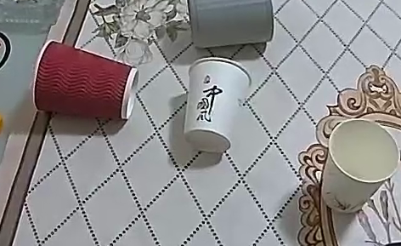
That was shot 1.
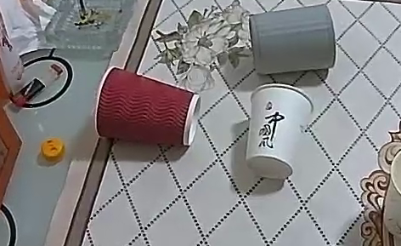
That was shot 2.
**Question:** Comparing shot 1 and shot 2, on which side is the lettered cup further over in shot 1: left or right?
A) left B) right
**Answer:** A

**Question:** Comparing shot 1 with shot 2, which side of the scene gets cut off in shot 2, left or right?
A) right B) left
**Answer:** A

